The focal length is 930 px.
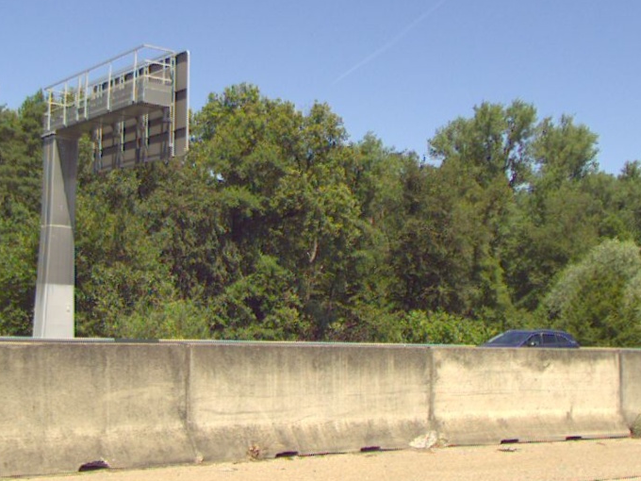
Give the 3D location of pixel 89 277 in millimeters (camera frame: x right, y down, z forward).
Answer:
(-9331, 1390, 36497)

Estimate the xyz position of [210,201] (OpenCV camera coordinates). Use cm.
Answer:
(-869, -295, 7256)

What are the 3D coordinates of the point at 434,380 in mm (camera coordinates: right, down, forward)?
(1342, 1654, 11603)

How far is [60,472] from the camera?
25.4ft

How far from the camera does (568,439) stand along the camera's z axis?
471 inches

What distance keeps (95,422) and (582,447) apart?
5941 millimetres

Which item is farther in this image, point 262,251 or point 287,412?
point 262,251

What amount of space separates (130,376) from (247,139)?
6730 cm

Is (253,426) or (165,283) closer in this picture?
(253,426)

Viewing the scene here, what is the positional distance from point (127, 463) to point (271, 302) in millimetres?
65863

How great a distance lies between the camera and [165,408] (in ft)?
29.8

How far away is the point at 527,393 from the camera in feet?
41.2

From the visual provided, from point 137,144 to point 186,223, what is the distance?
4414 cm

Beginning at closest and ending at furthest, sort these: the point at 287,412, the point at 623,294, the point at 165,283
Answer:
the point at 287,412
the point at 165,283
the point at 623,294

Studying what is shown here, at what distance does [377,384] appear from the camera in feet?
36.1

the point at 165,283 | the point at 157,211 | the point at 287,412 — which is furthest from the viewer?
the point at 157,211

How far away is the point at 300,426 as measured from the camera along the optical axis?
10.1 m

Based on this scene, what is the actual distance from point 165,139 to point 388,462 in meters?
18.4

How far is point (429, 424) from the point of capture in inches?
447

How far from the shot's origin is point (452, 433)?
1147cm

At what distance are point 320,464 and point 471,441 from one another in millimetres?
2730

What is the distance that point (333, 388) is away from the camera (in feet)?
34.6

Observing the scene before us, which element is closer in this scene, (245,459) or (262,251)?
(245,459)
